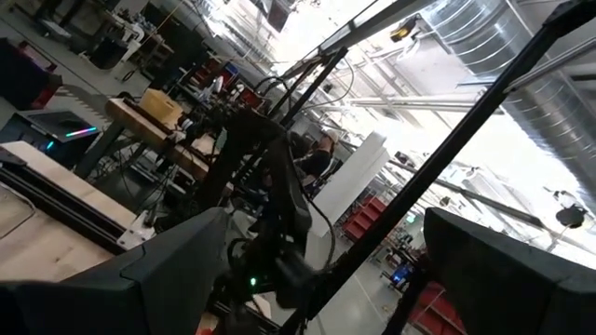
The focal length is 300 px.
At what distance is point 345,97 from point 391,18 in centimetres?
319.7

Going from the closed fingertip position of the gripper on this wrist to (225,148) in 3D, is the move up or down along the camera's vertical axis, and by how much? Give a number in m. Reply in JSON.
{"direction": "up", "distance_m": 0.065}

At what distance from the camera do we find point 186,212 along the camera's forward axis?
0.628 m

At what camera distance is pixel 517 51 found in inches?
85.47

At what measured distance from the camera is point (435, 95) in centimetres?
382.4

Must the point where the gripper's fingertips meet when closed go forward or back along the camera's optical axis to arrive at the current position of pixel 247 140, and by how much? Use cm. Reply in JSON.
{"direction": "forward", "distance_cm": 52.2}

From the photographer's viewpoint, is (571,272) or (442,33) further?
(442,33)

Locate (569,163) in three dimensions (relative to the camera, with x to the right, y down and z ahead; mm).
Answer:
(2305, -58, 2551)

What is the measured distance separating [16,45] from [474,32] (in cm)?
369.7

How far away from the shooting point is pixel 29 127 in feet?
4.696

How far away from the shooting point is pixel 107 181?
2247 mm

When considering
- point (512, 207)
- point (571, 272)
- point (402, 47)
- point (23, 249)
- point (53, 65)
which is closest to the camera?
point (571, 272)

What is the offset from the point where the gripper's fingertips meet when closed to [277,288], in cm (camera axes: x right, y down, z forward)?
(-4.6, 16.9, 36.7)

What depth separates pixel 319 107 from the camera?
544.1 centimetres

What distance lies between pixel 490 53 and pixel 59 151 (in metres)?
2.874

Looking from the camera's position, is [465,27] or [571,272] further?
[465,27]

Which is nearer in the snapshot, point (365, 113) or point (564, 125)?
point (564, 125)

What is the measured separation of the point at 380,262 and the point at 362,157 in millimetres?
2017

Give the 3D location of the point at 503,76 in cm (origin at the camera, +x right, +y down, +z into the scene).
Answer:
(45.8, -21.0, 67.2)

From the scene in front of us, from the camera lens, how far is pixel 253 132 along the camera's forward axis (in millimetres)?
625

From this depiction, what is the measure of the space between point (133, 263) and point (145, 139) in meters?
1.680

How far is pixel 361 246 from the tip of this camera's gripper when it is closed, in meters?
0.624

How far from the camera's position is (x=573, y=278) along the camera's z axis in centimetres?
6.0

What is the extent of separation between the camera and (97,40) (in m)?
4.621

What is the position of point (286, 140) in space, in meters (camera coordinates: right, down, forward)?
(-0.026, -0.058, 0.586)

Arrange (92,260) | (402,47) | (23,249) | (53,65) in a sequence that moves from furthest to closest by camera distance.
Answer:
(402,47) → (53,65) → (92,260) → (23,249)

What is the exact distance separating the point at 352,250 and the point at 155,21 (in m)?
5.427
